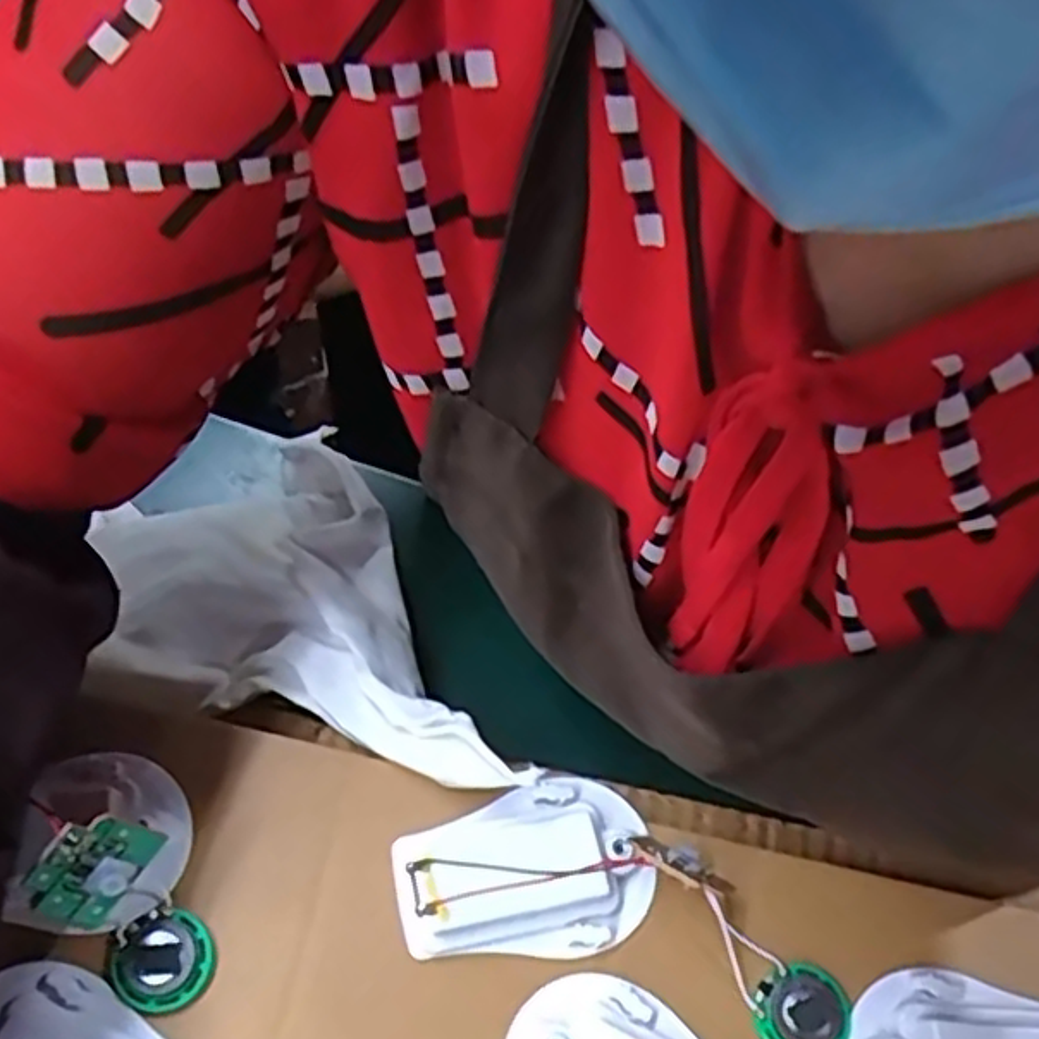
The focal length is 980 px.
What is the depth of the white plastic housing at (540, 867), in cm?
30.2
